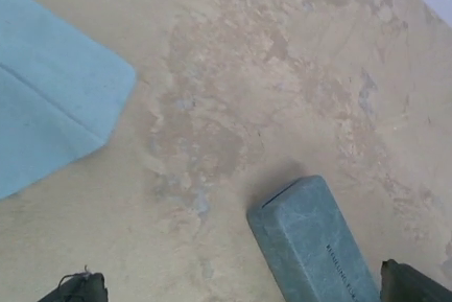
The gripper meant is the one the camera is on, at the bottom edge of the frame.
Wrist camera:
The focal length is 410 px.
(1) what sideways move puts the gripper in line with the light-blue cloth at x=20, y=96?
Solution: Best guess: 12.4 centimetres to the left.
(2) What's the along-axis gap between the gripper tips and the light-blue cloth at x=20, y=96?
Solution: Estimated 14.5 centimetres.
